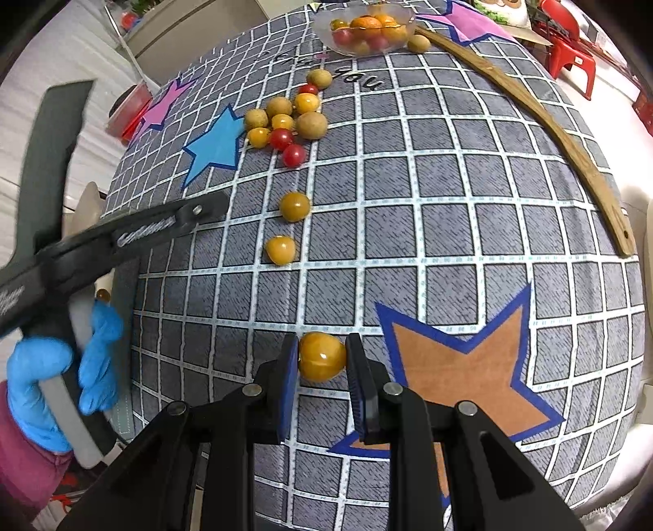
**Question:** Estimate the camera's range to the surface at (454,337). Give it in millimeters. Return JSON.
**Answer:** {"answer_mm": 135}

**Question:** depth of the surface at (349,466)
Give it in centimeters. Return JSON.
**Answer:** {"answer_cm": 13.5}

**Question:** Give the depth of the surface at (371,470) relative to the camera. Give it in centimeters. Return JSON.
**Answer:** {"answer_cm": 13.0}

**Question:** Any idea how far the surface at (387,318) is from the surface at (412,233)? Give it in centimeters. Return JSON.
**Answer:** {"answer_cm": 5.8}

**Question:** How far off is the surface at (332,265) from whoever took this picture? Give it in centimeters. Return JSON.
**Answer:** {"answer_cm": 17.0}

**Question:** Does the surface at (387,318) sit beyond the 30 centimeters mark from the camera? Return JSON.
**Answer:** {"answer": false}

